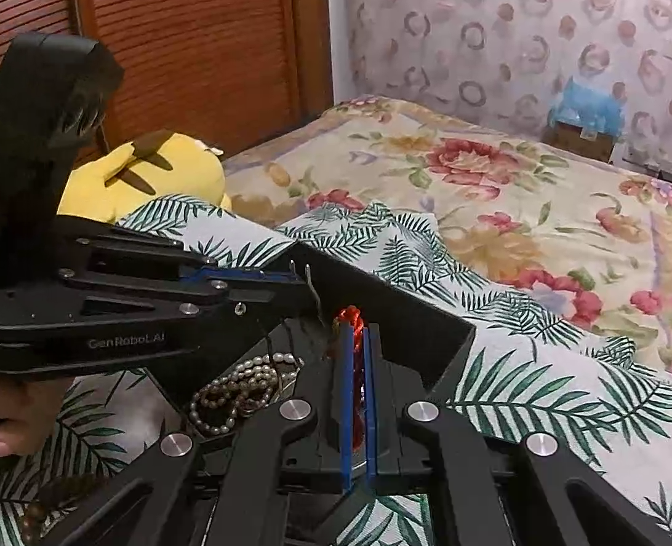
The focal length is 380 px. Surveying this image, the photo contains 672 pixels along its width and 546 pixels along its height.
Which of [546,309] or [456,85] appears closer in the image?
[546,309]

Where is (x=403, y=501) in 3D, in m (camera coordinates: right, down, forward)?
(0.033, 0.120, 0.170)

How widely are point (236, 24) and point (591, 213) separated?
1135 mm

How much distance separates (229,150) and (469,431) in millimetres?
1180

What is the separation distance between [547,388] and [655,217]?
0.950 meters

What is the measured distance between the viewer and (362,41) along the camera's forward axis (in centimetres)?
191.2

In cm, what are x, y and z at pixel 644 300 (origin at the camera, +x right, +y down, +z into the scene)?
(60.2, 7.0, 56.4)

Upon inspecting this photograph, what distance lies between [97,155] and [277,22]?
2.355ft

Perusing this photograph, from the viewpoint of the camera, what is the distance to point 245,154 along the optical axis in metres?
0.965

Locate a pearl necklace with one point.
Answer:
(236, 390)

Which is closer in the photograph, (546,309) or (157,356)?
(157,356)

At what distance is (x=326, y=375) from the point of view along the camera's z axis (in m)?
0.100

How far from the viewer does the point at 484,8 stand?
142.1cm

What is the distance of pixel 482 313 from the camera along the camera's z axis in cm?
56.8

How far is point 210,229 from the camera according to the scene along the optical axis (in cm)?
36.3

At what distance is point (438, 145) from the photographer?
3.636ft

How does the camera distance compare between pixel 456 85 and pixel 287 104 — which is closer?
pixel 287 104

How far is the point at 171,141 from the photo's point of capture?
683 mm
